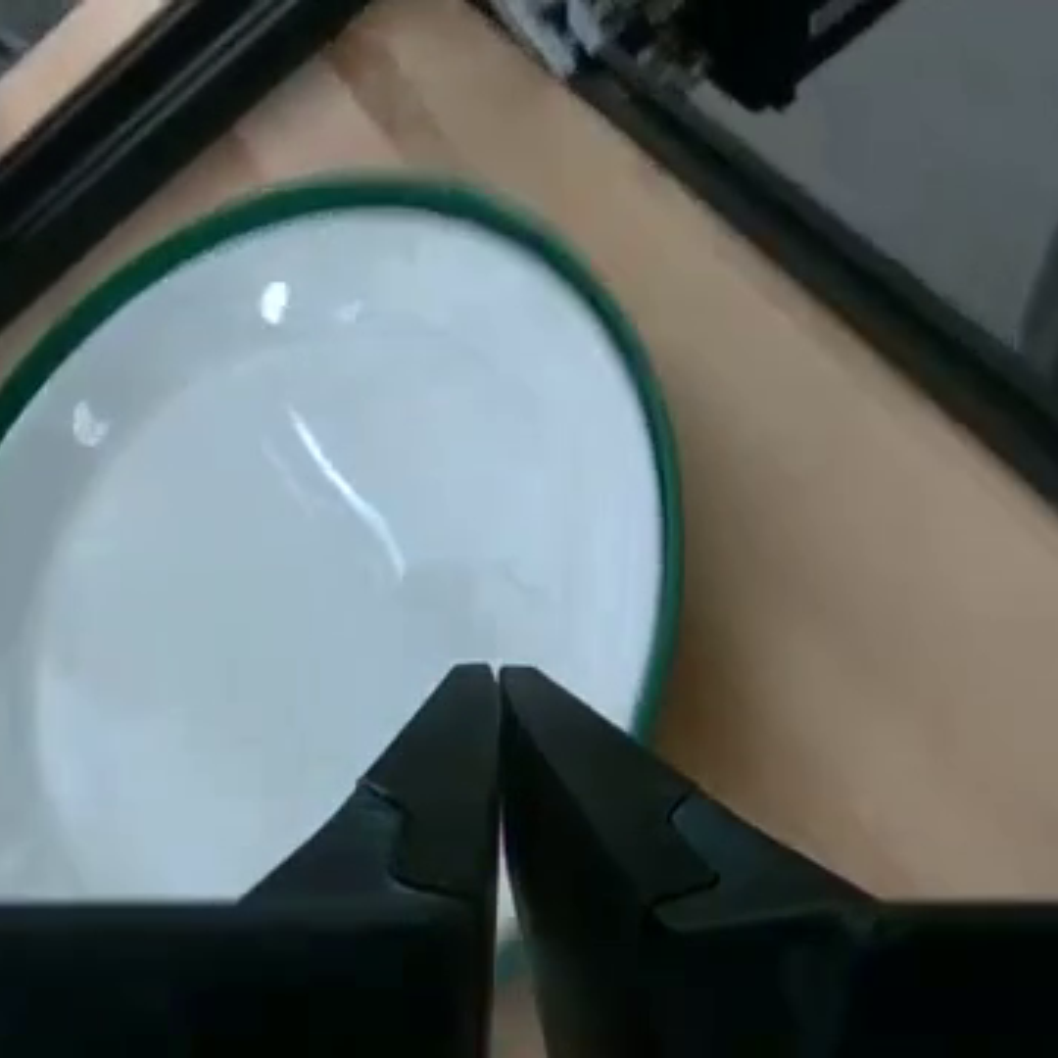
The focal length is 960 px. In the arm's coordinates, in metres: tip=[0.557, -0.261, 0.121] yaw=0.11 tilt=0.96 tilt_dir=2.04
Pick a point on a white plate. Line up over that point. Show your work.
White plate: at (307, 489)
Where the gripper would land: (706, 870)
Gap right in the image ≈ -0.093 m
Gap up in the image ≈ 0.110 m
Image right, in the arm's axes = (cos(yaw), sin(yaw)) = (cos(0.11), sin(0.11)) = (0.994, 0.110)
Image up, in the arm's axes = (-sin(yaw), cos(yaw)) = (-0.110, 0.994)
Move = gap right × image right + gap up × image up = -0.093 × (0.994, 0.110) + 0.110 × (-0.110, 0.994) = (-0.105, 0.099) m
Target = tip + move = (0.557, -0.261) + (-0.105, 0.099) = (0.452, -0.162) m
Distance to move = √((-0.105)² + 0.099²) = 0.144 m
Already lined up (within 0.02 m)? 0.144 ≥ 0.02, so no
